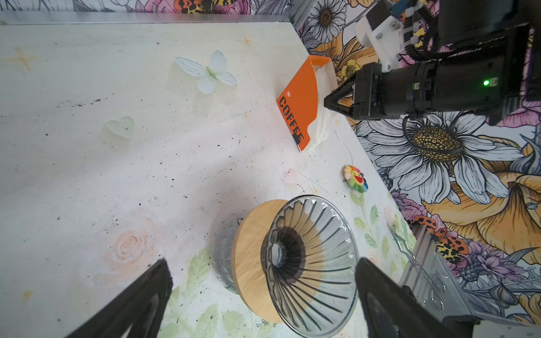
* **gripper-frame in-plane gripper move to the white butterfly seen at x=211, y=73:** 4.0 inches left; 2.6 inches up.
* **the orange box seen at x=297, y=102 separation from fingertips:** 13.4 inches.
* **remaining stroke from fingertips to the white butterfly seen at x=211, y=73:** 14.1 inches.
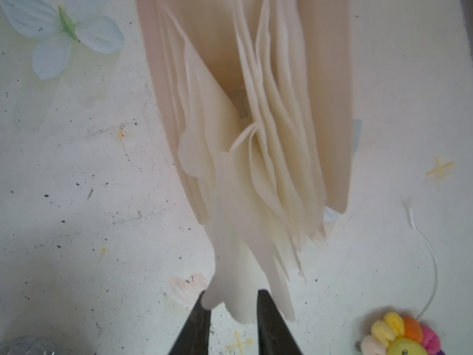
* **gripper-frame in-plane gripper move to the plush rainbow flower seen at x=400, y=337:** 5.6 inches right; 3.6 inches down.
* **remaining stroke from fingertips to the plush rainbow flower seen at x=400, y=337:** 1.3 inches.
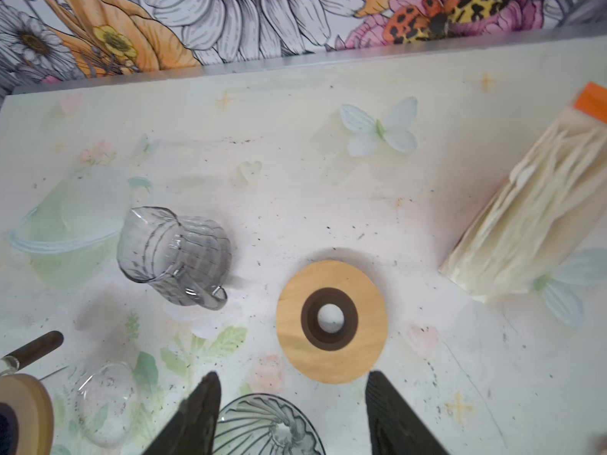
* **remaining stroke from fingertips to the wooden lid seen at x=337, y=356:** 4.9 inches.
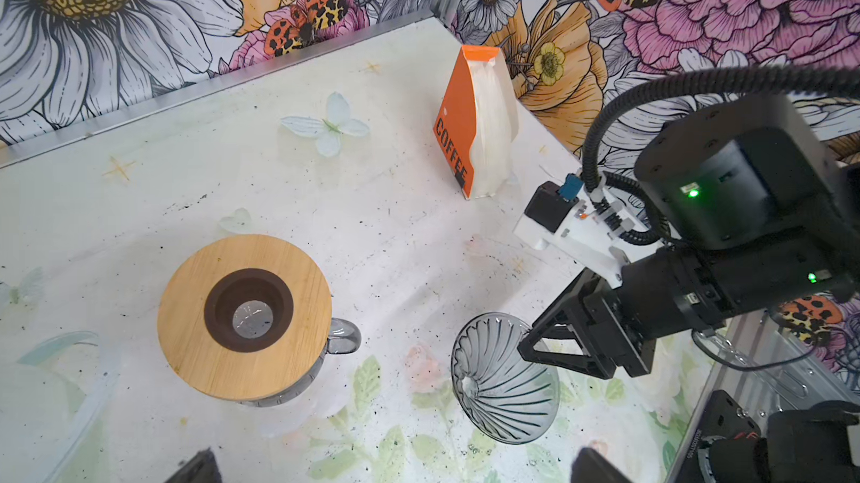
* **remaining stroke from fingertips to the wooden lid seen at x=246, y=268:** 7.5 inches.
